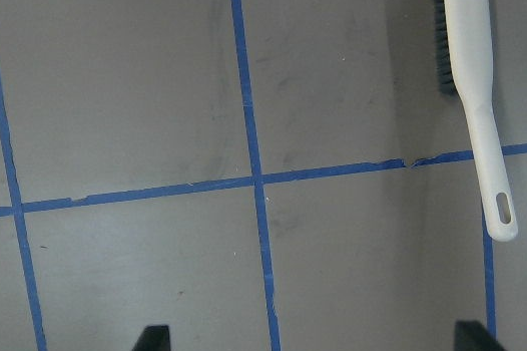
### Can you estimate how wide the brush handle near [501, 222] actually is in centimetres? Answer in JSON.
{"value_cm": 2.3}

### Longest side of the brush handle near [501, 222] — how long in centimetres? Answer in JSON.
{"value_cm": 12.2}

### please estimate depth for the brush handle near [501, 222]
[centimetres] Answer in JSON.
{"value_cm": 40.9}

